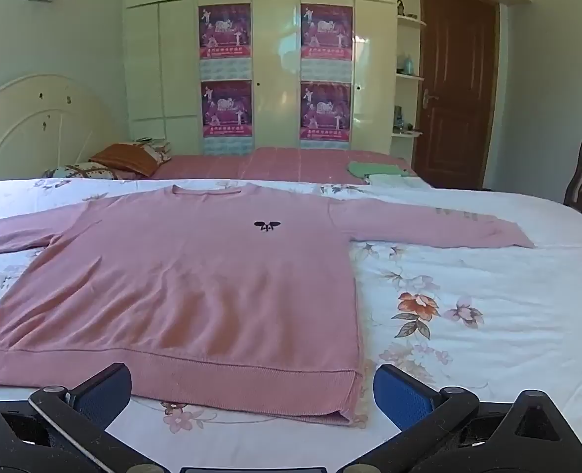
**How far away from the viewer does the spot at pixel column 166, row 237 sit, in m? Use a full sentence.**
The range from the camera to the spot at pixel column 166, row 237 is 0.53 meters.

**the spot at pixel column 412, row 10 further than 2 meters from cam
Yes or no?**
yes

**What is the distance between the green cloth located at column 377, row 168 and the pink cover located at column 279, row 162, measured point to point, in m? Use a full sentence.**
The distance separating the green cloth located at column 377, row 168 and the pink cover located at column 279, row 162 is roughly 0.52 meters.

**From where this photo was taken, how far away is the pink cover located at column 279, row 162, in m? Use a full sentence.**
The pink cover located at column 279, row 162 sits 1.97 meters from the camera.

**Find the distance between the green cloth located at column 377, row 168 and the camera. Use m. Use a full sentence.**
The z-distance from the camera to the green cloth located at column 377, row 168 is 1.87 meters.

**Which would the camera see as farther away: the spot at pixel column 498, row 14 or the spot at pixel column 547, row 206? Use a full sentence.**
Looking at the spot at pixel column 498, row 14 and the spot at pixel column 547, row 206, the one further back is the spot at pixel column 498, row 14.

